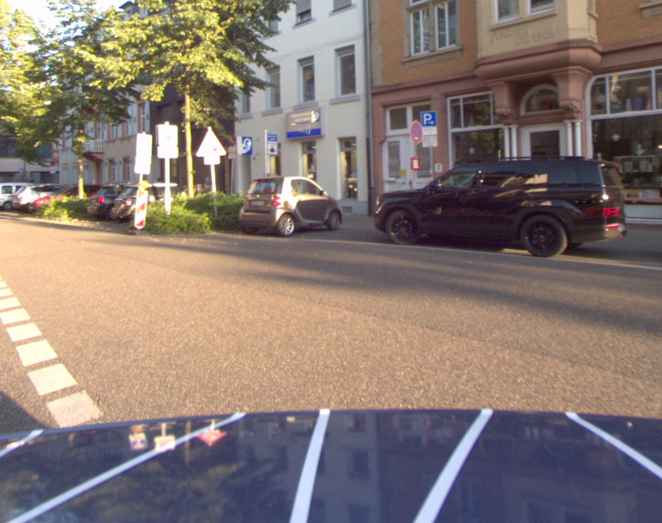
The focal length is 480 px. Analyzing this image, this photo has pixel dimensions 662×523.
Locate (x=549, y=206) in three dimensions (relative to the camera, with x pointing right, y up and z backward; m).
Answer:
(3.70, 0.93, -8.10)

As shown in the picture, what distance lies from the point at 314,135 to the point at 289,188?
689 centimetres

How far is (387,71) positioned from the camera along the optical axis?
51.5 ft

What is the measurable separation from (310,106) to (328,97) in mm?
1044

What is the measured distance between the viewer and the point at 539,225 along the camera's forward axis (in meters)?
8.32

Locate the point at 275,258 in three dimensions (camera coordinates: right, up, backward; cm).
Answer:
(-106, 8, -941)

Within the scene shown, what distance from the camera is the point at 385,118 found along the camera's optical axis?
53.6 ft

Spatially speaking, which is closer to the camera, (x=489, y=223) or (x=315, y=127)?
(x=489, y=223)

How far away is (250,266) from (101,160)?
30.7 meters

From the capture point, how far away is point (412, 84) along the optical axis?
1506 cm

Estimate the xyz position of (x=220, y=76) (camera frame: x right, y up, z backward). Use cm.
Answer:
(-348, 577, -1426)

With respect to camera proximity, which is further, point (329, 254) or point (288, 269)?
point (329, 254)

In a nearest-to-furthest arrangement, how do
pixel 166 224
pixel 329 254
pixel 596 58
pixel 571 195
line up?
pixel 571 195 < pixel 329 254 < pixel 596 58 < pixel 166 224

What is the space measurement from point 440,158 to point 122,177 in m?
24.6

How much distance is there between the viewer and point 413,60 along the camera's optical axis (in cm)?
1479

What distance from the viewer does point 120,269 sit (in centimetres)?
866

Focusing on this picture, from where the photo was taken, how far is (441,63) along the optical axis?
1426 cm

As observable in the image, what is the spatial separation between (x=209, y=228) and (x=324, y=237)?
3386 mm

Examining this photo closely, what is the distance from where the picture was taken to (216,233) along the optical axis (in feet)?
45.2

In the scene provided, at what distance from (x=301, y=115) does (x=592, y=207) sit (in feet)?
43.4

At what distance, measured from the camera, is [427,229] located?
31.5 feet

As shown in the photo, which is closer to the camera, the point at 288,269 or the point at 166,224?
the point at 288,269

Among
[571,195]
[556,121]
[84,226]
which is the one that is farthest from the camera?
[84,226]
